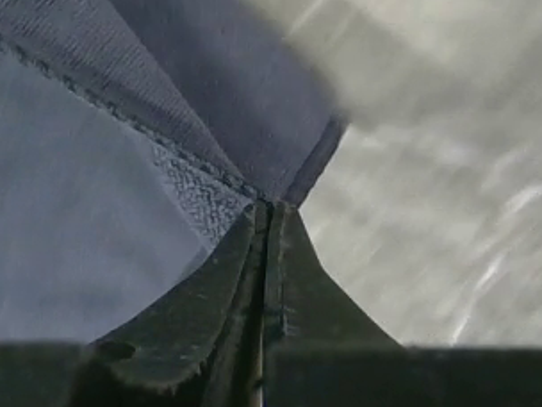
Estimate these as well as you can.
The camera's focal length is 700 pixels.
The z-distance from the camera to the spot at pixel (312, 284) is 10.0 cm.
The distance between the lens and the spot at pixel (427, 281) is 24.7 cm.
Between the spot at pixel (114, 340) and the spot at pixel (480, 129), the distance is 15.9 cm.
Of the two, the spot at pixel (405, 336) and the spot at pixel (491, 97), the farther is the spot at pixel (405, 336).
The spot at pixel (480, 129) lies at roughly 21.4 cm from the camera.
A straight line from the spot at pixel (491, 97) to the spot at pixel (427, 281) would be 7.2 cm long.
